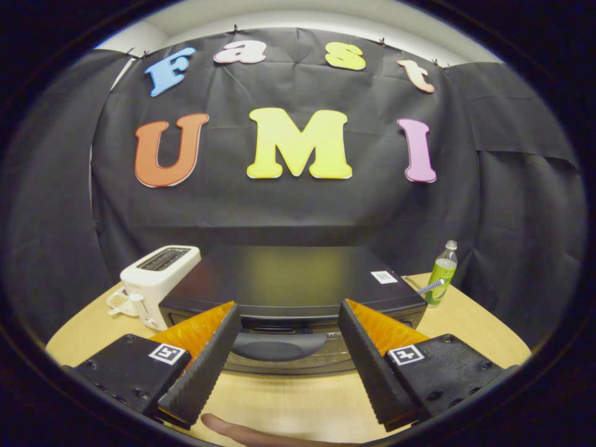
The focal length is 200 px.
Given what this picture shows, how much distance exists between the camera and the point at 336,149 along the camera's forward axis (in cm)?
60.5

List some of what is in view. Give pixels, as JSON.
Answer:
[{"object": "counter", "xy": [287, 398]}, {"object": "person", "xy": [238, 429]}]

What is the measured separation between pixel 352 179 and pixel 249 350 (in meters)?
0.601

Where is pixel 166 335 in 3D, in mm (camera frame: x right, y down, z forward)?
(-73, 72, 75)

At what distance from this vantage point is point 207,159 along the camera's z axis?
0.557 m

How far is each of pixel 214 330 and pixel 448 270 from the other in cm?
47.7

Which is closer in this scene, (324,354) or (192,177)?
(324,354)

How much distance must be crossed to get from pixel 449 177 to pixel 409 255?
42.6 centimetres

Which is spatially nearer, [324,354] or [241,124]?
[324,354]

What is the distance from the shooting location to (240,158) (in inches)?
22.59

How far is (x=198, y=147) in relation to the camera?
549 mm

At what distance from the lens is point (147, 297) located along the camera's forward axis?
251 mm

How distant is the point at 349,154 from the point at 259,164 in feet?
0.969

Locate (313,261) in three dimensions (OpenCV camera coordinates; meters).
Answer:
(0.026, 0.071, 0.327)

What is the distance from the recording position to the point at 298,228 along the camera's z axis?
606mm

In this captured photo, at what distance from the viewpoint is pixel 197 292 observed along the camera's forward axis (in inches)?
8.13

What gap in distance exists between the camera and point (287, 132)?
1.925 feet

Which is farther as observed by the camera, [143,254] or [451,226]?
[451,226]
